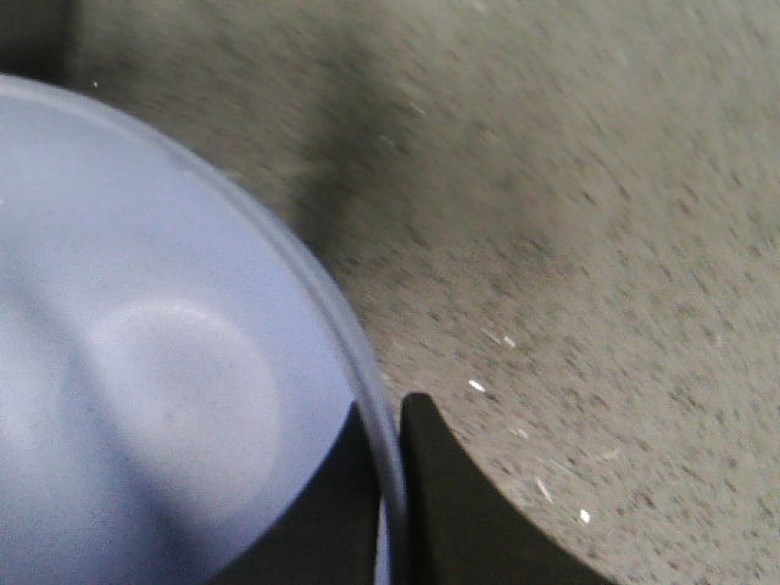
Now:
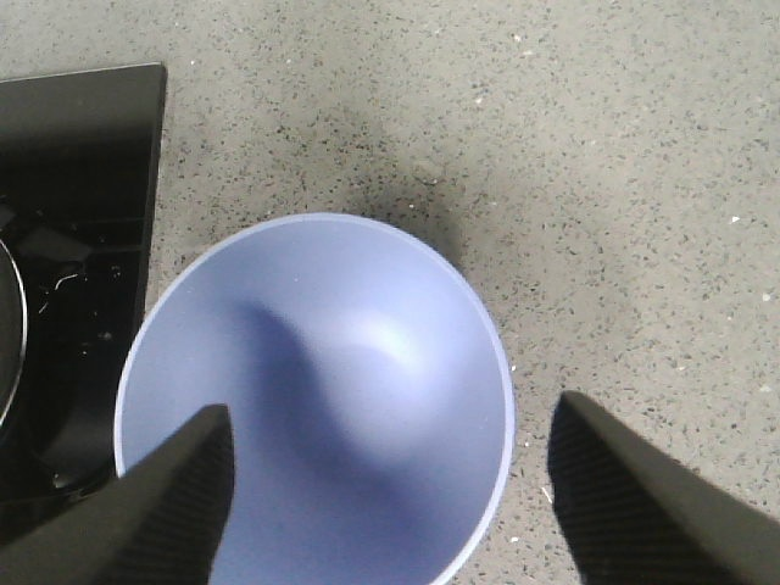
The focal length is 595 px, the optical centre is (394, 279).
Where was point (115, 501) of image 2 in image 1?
on the gripper
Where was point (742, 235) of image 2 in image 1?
out of view
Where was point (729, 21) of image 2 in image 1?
out of view
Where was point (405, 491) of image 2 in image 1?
hidden
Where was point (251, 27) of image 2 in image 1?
out of view
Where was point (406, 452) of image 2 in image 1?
hidden
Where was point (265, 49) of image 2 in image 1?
out of view
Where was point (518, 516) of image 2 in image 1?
hidden
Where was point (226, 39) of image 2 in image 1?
out of view
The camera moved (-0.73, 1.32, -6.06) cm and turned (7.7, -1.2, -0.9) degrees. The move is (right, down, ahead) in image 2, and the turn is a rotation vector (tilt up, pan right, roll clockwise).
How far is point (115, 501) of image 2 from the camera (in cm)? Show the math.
Same point in image 1: it moves with the camera, so can't triangulate
Depth ≈ 8.0 cm
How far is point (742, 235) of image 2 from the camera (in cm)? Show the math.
Same point in image 1: out of view, so can't triangulate
Depth ≈ 27.7 cm
